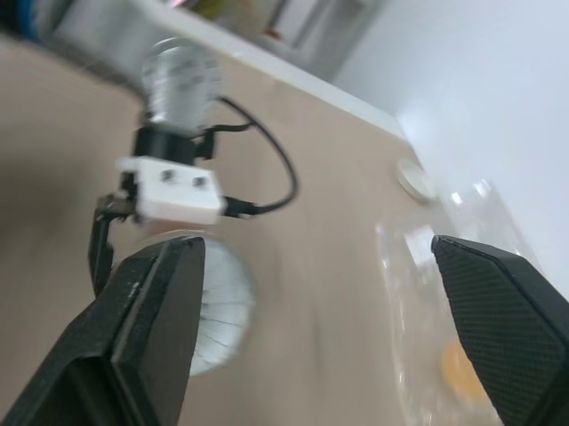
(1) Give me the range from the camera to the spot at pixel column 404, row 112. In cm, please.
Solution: 89.0 centimetres
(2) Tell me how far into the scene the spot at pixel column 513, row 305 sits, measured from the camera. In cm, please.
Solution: 6.8 centimetres
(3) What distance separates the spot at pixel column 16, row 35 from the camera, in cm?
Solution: 23.0 centimetres
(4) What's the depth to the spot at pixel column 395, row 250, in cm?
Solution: 50.9 centimetres
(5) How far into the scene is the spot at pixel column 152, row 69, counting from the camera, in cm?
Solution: 23.1 centimetres
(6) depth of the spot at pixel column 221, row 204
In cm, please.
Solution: 20.9 centimetres
